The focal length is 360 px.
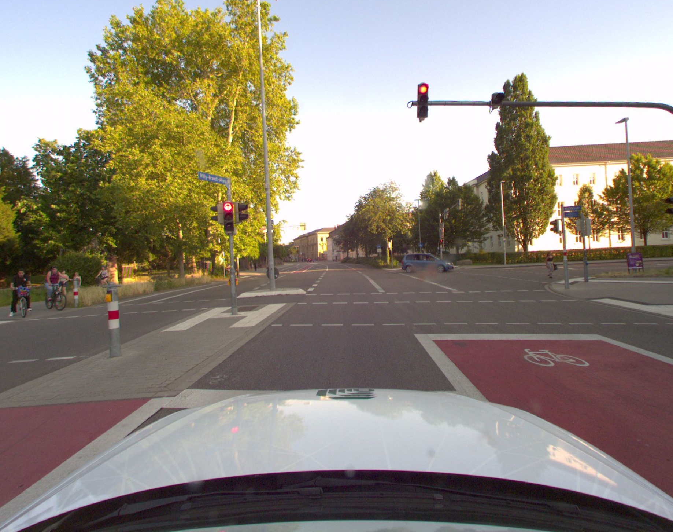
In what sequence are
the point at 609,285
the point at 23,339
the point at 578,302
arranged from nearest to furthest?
the point at 23,339 < the point at 578,302 < the point at 609,285

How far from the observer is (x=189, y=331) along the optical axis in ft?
26.3

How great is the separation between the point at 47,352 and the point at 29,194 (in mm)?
52163

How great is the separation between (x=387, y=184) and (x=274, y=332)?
37982mm

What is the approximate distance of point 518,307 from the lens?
407 inches

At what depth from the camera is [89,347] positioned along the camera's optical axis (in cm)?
714

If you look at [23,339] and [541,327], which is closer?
[541,327]

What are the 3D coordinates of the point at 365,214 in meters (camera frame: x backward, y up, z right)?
(-42.68, 6.19, 3.58)

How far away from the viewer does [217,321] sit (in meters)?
9.20

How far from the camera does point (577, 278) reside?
64.7 feet

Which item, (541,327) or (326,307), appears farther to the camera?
(326,307)

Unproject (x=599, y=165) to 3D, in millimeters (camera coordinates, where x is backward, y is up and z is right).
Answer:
(-50417, 14363, 38030)

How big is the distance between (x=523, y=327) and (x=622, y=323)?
2.42 metres

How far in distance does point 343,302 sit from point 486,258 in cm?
3498

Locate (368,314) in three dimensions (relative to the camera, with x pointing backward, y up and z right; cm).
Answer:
(-949, -126, 86)

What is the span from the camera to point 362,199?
5013cm

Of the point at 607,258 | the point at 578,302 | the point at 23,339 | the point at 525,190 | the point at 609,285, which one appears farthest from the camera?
the point at 525,190

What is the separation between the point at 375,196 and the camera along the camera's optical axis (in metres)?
43.2

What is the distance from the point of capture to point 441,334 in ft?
22.5

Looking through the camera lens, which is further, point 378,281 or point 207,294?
point 378,281

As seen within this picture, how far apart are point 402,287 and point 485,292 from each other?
3.89 metres

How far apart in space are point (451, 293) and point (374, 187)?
38.8 m

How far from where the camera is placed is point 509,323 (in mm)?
8006
